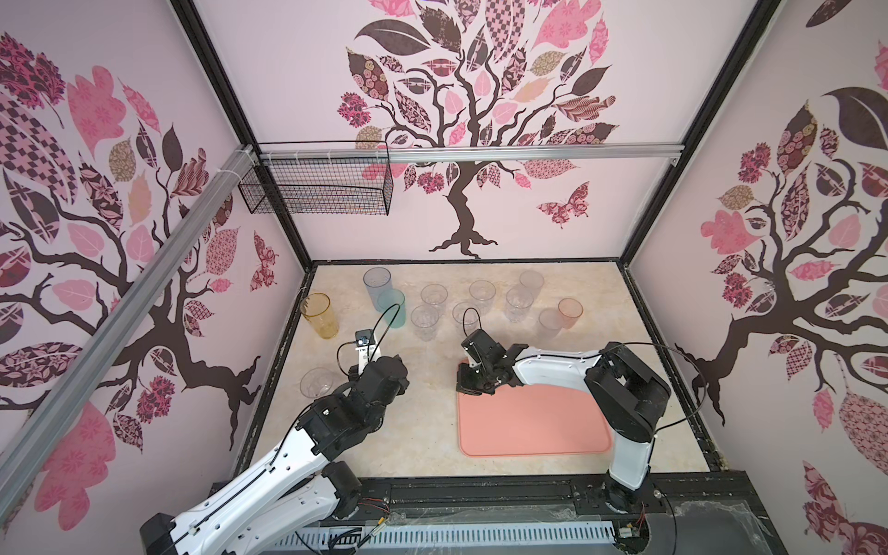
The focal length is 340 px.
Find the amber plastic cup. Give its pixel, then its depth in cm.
(319, 312), 92.1 cm
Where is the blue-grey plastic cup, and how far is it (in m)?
(377, 280), 1.043 m
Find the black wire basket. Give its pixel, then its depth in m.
(363, 186), 0.816 m
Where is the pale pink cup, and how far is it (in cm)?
(550, 319), 98.8 cm
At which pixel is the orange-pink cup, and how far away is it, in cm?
(570, 310), 100.6 cm
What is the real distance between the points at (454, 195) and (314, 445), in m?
0.83
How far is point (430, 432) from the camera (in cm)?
85.9
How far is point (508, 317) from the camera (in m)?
1.07
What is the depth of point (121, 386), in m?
0.57
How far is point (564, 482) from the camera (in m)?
0.79
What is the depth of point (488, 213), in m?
1.14
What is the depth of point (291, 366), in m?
0.98
